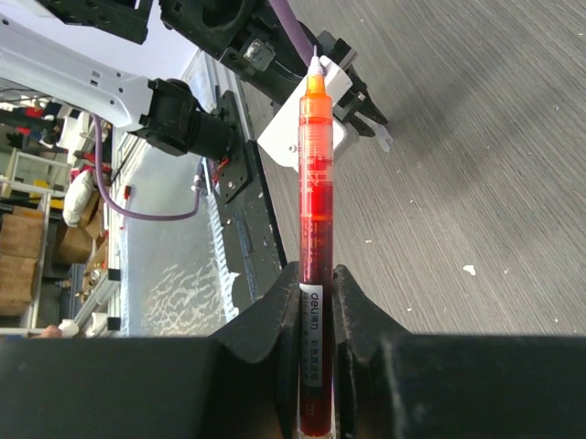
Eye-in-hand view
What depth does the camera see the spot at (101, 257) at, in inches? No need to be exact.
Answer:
119 inches
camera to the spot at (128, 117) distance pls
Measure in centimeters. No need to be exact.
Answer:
50 centimeters
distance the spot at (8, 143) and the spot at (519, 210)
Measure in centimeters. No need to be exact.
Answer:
482 centimeters
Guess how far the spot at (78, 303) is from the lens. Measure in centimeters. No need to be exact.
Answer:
372 centimeters
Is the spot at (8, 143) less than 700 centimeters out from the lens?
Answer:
Yep
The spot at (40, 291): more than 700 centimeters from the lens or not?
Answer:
Nope
